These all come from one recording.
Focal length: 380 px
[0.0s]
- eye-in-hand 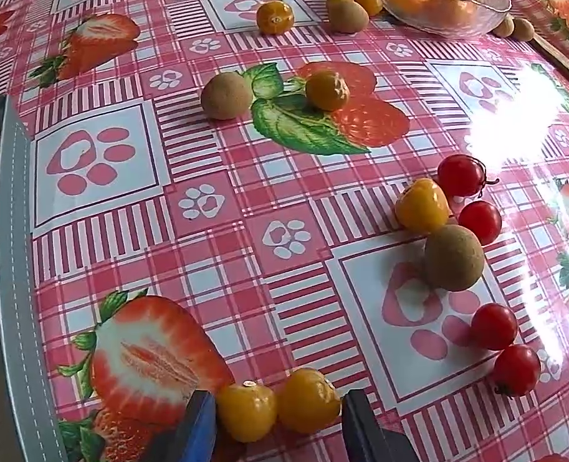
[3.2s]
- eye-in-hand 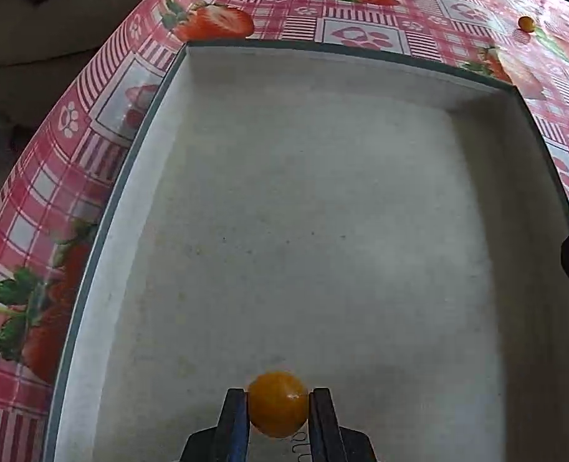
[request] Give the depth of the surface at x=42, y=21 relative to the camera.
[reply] 65.1 centimetres.
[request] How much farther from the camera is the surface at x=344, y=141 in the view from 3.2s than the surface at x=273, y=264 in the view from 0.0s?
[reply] 5.5 centimetres.
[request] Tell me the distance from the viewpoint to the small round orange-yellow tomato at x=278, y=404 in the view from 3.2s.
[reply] 10.6 centimetres.
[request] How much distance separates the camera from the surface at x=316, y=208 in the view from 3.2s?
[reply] 18.2 centimetres.
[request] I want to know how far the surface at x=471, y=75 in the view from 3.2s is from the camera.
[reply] 21.0 centimetres.
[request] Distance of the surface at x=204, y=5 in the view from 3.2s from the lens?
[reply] 29.6 centimetres.
